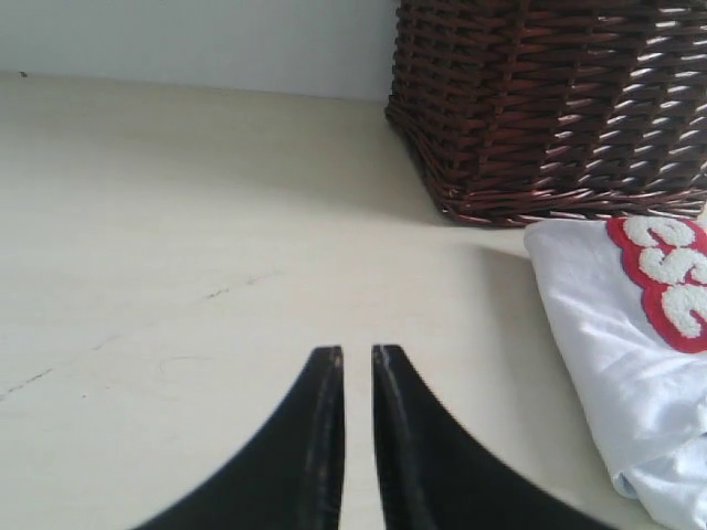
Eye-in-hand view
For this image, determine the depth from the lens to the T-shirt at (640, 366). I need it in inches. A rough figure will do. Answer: 13 in
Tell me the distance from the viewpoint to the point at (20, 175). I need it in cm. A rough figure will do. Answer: 46 cm
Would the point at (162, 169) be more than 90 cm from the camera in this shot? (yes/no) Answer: no
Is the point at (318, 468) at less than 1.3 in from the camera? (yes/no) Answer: no
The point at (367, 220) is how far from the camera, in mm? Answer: 470 mm
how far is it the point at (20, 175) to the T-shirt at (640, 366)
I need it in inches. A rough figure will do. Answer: 19 in
